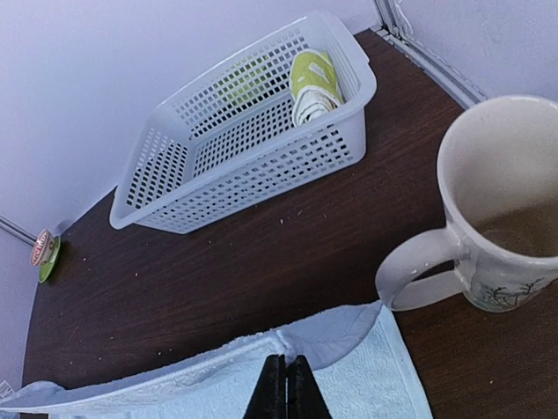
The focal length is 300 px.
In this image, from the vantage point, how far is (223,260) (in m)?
0.353

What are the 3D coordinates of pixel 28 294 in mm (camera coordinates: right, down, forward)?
(-807, 274, 698)

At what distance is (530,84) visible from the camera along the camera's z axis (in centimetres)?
21.6

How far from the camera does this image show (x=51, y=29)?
37.3cm

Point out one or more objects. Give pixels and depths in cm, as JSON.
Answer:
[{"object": "basket", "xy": [234, 165], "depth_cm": 25.5}, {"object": "green roll", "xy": [313, 82], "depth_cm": 32.2}, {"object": "white mug", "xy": [494, 223], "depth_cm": 19.8}]

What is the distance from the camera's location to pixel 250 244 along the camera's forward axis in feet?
1.133

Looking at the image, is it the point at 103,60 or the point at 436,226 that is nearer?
the point at 436,226

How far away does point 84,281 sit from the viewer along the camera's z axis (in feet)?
1.713

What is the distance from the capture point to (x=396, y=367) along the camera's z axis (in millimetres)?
200

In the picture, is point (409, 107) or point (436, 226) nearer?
point (436, 226)

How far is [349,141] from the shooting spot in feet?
0.897

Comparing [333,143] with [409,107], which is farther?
[409,107]

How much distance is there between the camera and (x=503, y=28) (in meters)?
0.208

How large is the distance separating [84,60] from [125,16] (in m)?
0.124

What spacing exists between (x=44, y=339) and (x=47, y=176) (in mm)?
416

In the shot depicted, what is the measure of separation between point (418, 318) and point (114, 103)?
2.070ft

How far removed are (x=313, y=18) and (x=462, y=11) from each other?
207 mm

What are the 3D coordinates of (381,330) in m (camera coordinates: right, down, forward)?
(0.084, 0.099, 0.221)
